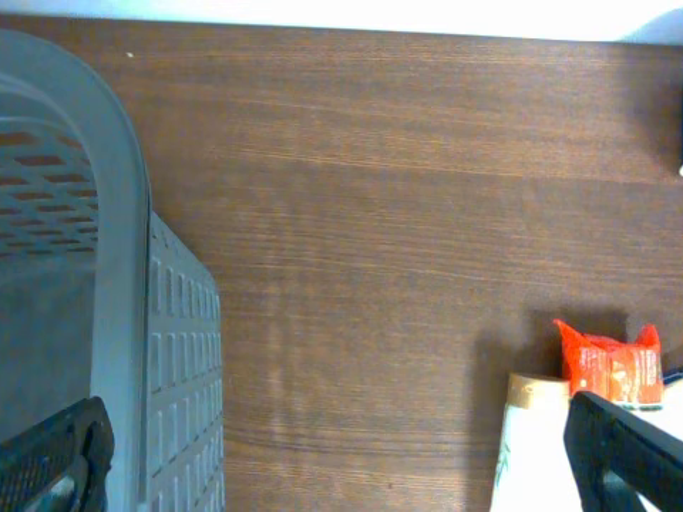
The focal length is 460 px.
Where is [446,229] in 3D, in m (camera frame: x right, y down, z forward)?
(0.100, -0.025, 0.442)

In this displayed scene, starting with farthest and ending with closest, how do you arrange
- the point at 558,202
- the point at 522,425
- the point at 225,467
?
the point at 558,202
the point at 225,467
the point at 522,425

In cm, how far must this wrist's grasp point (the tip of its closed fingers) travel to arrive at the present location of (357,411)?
33.8

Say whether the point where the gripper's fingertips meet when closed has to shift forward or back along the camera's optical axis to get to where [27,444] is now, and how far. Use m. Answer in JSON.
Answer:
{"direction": "back", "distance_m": 0.022}

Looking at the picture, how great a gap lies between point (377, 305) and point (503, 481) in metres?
0.182

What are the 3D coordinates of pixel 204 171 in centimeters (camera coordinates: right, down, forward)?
(-13.6, -8.4, 45.7)

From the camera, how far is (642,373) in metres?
0.377

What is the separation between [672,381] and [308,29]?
484mm

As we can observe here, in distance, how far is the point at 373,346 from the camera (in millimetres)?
425

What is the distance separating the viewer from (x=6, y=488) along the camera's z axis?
0.221 feet

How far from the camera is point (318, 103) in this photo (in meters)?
0.467

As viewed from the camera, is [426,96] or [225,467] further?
[426,96]

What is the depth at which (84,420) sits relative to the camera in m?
0.086

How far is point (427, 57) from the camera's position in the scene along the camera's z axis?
0.473 metres

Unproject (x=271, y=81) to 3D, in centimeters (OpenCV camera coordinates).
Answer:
(-7.2, -17.8, 47.2)

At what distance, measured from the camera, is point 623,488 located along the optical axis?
0.078 m

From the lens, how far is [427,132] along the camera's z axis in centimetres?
46.0

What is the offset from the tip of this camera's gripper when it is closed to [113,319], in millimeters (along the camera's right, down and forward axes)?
(-79, -12, 65)

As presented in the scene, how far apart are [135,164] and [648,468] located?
0.170m

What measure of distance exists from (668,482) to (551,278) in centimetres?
39.5

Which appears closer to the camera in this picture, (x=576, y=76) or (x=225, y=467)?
(x=225, y=467)

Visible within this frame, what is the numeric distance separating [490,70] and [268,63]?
228mm

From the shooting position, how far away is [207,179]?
0.456m

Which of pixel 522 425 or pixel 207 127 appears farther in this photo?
pixel 207 127

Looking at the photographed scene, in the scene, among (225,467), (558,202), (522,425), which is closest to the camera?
(522,425)

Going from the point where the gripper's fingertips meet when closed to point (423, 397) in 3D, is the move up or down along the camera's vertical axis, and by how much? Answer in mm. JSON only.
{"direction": "down", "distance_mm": 94}

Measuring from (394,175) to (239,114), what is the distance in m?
0.168
